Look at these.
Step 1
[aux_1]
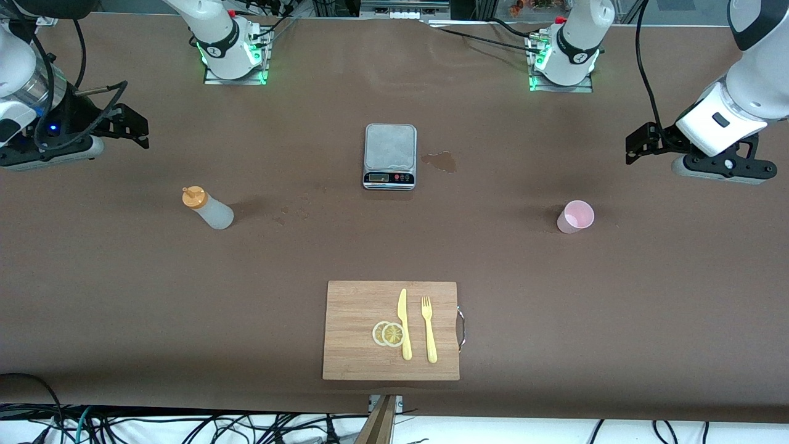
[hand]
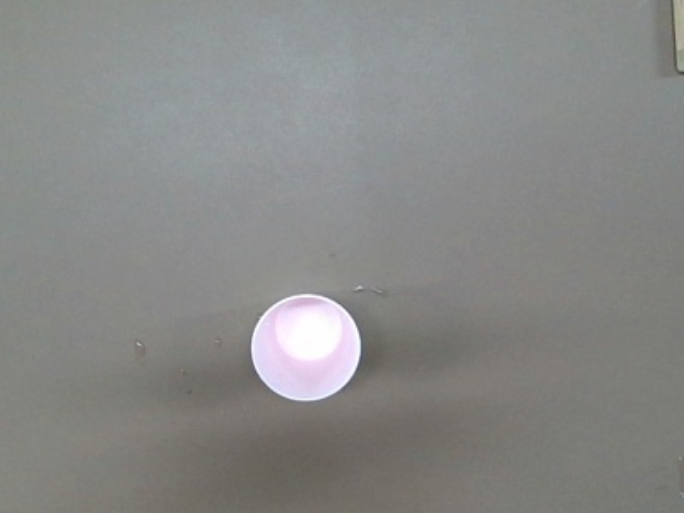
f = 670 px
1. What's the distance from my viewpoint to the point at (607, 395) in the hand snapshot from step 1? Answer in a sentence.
I'd estimate 55.5 cm.
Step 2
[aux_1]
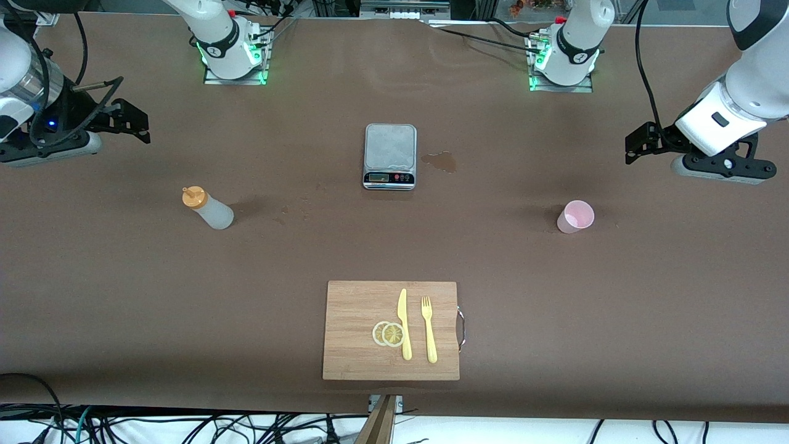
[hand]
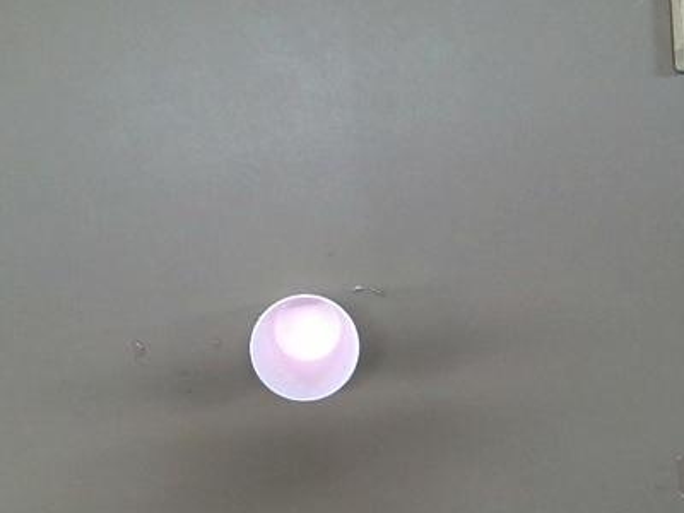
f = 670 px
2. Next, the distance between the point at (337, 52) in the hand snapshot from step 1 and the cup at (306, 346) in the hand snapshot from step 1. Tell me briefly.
approx 23.2 cm
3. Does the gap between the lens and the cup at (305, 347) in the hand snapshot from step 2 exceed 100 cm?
No.
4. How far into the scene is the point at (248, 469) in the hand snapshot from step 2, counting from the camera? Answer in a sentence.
The depth is 54.8 cm.
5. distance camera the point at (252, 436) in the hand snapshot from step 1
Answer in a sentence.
The camera is 54.6 cm from the point at (252, 436) in the hand snapshot from step 1.
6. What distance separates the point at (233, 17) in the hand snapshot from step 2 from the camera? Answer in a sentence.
I'd say 51.8 cm.
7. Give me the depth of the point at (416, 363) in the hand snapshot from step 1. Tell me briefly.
Close to 54.7 cm.
